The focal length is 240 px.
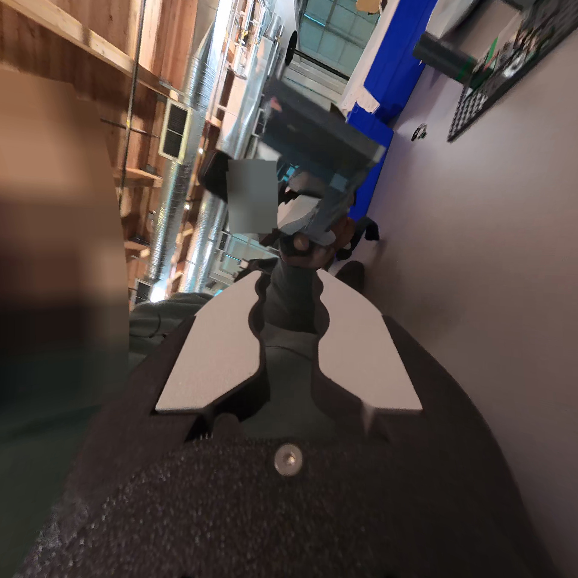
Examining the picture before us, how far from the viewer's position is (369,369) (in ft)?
0.24

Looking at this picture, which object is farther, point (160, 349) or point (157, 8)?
point (157, 8)

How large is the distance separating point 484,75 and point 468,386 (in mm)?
301

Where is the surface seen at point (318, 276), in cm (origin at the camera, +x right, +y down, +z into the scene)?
(1.4, -0.6, 11.9)

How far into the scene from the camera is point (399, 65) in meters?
0.50

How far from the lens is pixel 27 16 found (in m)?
1.82

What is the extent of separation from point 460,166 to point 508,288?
0.15m

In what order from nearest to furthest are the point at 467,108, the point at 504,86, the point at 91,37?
1. the point at 504,86
2. the point at 467,108
3. the point at 91,37

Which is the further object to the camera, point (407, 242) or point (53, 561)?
point (407, 242)

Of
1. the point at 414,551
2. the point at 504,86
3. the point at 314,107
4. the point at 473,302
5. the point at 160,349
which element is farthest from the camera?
the point at 504,86

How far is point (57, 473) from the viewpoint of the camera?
0.614 feet

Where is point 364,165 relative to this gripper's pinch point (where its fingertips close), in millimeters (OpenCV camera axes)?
(38, -53, -23)

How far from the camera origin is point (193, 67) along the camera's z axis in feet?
9.82

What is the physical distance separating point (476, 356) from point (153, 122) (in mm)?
4805

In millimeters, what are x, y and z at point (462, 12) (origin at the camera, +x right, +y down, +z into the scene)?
(242, -384, 338)

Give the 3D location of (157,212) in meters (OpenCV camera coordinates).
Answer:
(-2.004, -1.166, 3.706)

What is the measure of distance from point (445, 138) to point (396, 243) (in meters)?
0.13

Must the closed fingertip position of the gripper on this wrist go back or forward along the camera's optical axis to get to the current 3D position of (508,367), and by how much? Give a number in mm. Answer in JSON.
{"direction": "back", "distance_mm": 25}

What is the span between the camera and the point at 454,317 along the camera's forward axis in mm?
163

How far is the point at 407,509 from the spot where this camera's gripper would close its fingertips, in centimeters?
11.4

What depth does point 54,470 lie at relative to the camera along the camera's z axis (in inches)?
7.39

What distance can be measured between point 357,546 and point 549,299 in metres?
0.14

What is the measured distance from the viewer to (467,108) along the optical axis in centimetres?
25.2

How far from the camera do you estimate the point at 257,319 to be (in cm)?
10.1

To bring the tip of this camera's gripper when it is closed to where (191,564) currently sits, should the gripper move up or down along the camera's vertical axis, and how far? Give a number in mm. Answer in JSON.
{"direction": "down", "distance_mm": 51}

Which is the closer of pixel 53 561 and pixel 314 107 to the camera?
pixel 53 561

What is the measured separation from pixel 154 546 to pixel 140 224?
4.97 metres
